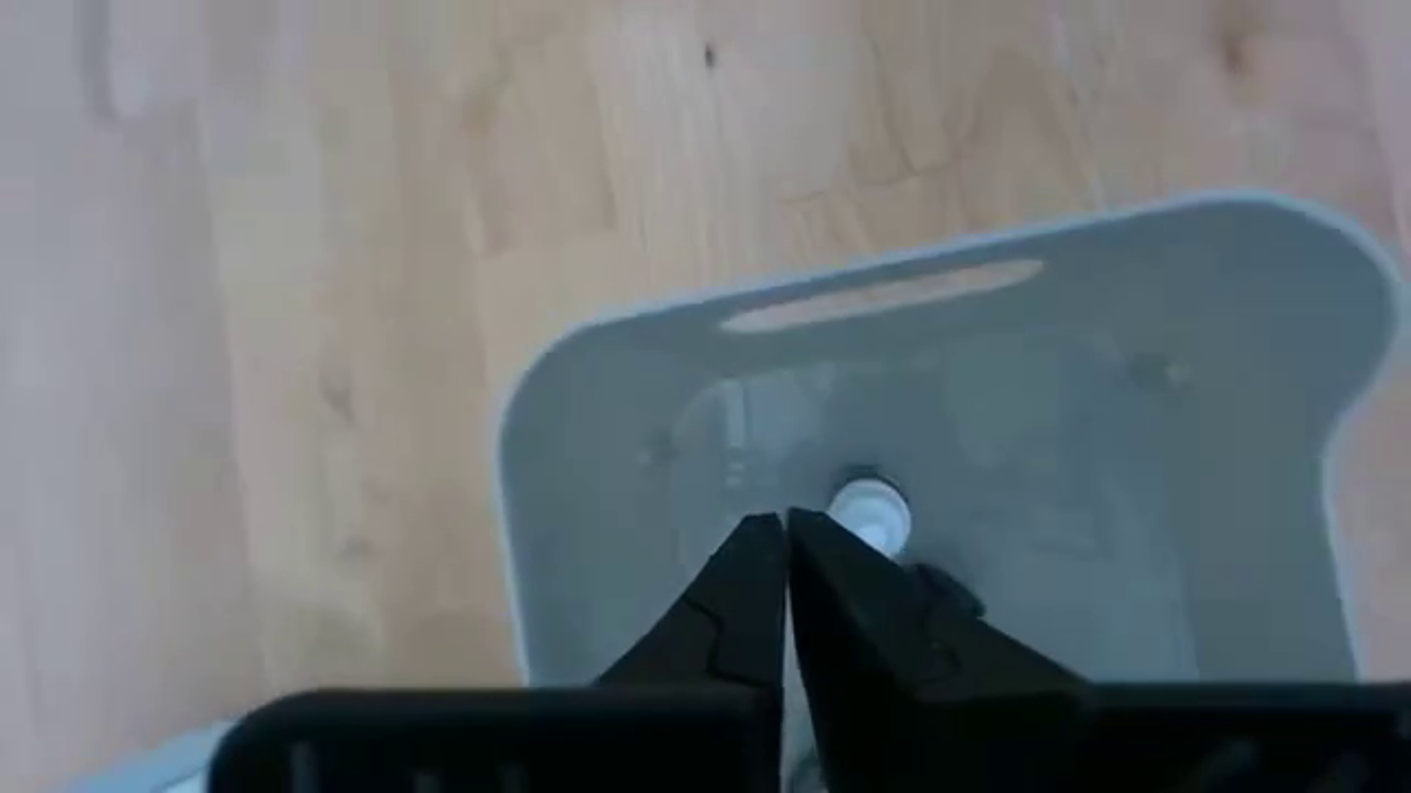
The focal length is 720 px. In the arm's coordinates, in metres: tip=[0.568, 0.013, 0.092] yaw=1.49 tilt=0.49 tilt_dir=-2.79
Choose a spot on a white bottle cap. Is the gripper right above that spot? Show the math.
White bottle cap: pixel (867, 514)
Going straight down, the gripper lands at: (814, 507)
Error right in the picture ~ 0.013 m
Error up in the picture ~ -0.001 m
Picture right, in the arm's axes = (cos(yaw), sin(yaw)) = (cos(1.49), sin(1.49)) = (0.081, 0.997)
Picture up, in the arm's axes = (-sin(yaw), cos(yaw)) = (-0.997, 0.081)
Move = error right * picture right + error up * picture up = 0.013 * (0.081, 0.997) + (-0.001) * (-0.997, 0.081) = (0.002, 0.013) m
New position = tip + move = (0.568, 0.013) + (0.002, 0.013) = (0.570, 0.026) m
Distance to move = sqrt(0.002**2 + 0.013**2) = 0.013 m
Lined up (within 0.02 m)? 0.013 < 0.02, so yes
